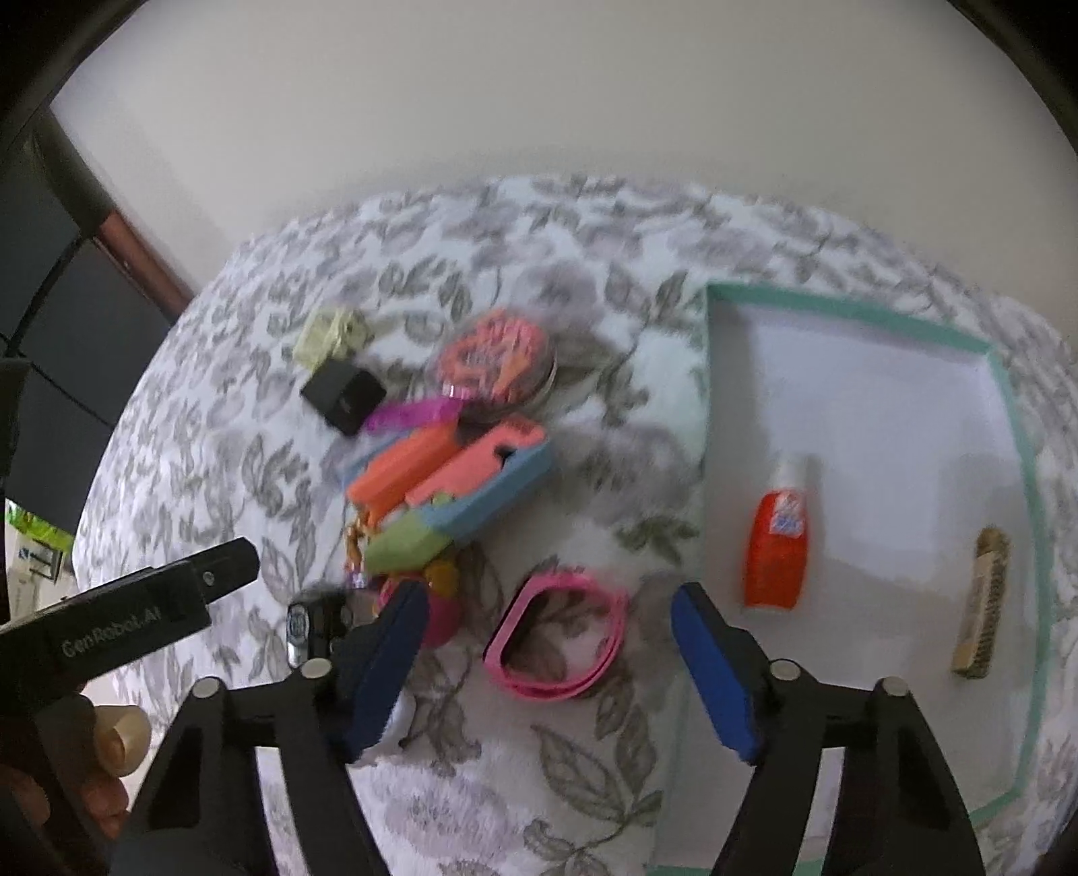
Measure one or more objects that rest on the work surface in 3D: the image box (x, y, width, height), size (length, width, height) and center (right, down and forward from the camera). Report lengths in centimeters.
- colorful toy gun: [349, 416, 205, 159], [9.6, 5.7, 3.6], [-3.8, 2.6, 19.3] cm
- round pink container: [428, 308, 128, 111], [6.2, 5.9, 3.0], [-2.3, -3.8, 22.9] cm
- purple plastic piece: [362, 398, 102, 35], [7.4, 1.5, 3.6], [-7.2, -1.1, 22.3] cm

